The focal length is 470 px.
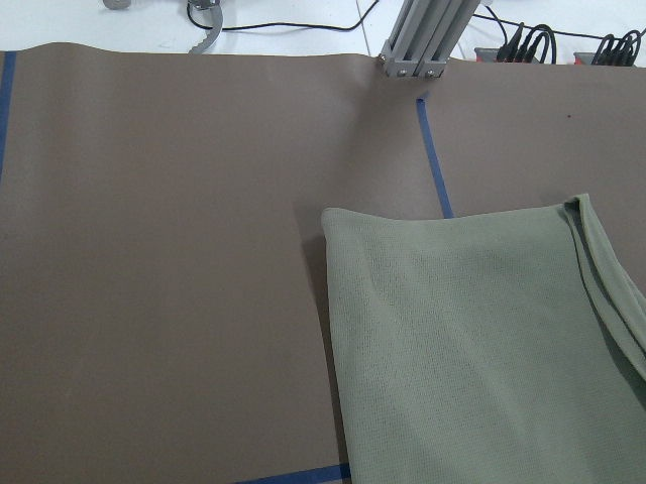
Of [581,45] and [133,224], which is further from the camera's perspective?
[581,45]

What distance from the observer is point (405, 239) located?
43.4 centimetres

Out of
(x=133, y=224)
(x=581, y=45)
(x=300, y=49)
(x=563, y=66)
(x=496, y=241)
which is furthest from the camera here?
(x=581, y=45)

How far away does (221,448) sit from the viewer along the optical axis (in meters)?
0.338

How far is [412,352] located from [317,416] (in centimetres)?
9.4

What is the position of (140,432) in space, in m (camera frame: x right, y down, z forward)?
(-0.129, 0.133, 0.332)

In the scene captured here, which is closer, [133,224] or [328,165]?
[133,224]

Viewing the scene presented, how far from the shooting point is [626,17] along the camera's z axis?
833 millimetres

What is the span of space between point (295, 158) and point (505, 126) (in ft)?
0.796

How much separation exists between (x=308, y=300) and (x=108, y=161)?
21.4 cm

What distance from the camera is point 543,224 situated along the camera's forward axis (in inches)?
18.66

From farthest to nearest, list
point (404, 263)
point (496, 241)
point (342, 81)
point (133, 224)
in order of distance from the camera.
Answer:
point (342, 81)
point (496, 241)
point (404, 263)
point (133, 224)

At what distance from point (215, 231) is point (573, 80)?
47.2cm

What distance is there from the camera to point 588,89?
0.570 metres

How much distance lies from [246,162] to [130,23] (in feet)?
1.075

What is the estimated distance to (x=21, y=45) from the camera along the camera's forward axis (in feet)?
1.860

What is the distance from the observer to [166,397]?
0.344m

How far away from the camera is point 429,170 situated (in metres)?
0.475

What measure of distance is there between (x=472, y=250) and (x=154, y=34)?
0.486 m

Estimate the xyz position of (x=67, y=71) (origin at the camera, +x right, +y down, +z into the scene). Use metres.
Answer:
(-0.242, -0.164, 0.441)

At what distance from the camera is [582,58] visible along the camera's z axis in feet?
2.417

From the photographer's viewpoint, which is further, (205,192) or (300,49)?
(300,49)

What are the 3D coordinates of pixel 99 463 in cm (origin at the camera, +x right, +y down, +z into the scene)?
(-15.3, 15.0, 32.0)
